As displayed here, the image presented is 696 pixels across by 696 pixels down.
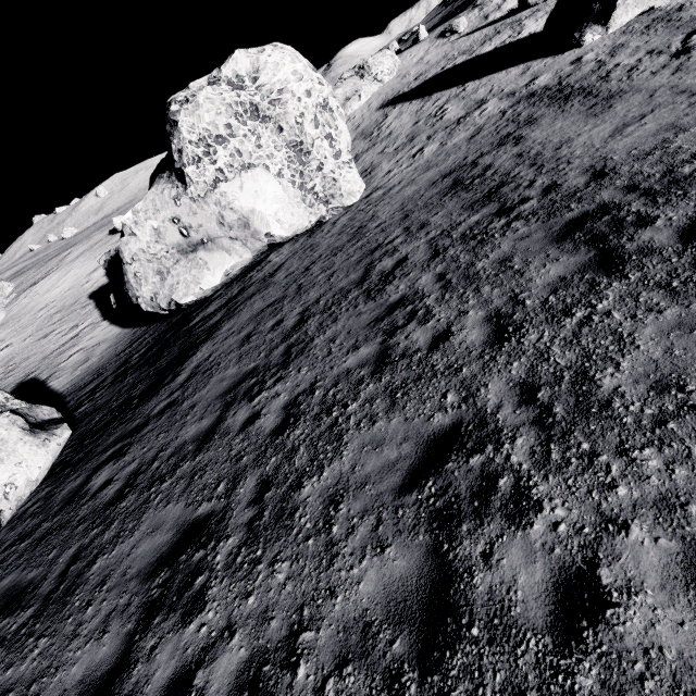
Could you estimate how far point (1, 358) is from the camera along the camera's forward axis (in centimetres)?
3284

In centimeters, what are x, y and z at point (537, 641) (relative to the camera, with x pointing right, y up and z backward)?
(149, -230, -273)

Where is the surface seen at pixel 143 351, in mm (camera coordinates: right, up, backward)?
(-10180, -189, -17281)

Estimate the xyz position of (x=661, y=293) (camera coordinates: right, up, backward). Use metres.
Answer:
(4.31, 0.76, -4.79)

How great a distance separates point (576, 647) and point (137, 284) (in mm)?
20902

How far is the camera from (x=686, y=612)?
249cm

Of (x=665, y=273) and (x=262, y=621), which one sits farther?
(x=665, y=273)

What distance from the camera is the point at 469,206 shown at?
412 inches

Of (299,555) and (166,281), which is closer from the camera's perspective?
(299,555)

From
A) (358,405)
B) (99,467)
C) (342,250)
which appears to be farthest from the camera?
(342,250)

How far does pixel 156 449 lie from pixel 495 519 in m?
7.63

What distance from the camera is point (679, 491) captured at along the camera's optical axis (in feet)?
9.98

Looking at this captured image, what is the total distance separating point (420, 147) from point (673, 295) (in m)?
17.5

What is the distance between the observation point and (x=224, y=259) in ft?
53.2

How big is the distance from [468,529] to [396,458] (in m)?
1.30

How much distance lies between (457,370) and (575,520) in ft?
8.52

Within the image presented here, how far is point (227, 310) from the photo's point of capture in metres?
14.7

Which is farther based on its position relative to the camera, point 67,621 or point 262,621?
point 67,621

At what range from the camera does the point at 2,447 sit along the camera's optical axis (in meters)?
9.68

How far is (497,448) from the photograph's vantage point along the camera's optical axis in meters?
4.14

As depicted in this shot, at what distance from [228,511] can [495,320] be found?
5.35 m

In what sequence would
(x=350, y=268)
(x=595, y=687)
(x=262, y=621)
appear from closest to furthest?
1. (x=595, y=687)
2. (x=262, y=621)
3. (x=350, y=268)

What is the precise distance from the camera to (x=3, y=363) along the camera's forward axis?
31.4 m
